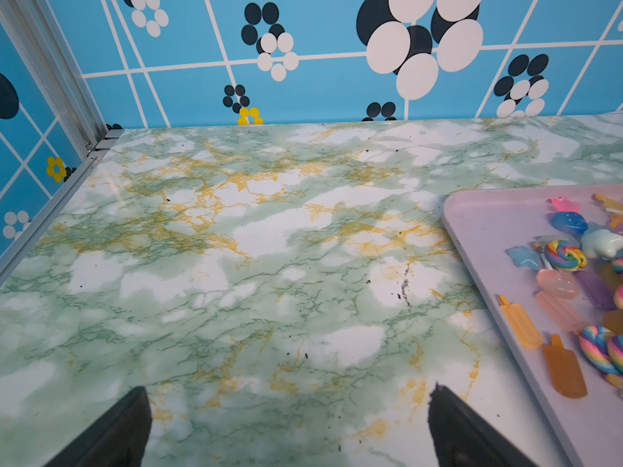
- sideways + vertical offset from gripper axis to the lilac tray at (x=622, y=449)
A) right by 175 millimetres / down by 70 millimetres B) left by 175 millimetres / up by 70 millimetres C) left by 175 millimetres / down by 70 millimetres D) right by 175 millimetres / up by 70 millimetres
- A
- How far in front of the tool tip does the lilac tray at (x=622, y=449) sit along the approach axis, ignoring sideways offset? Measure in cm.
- 2.3 centimetres
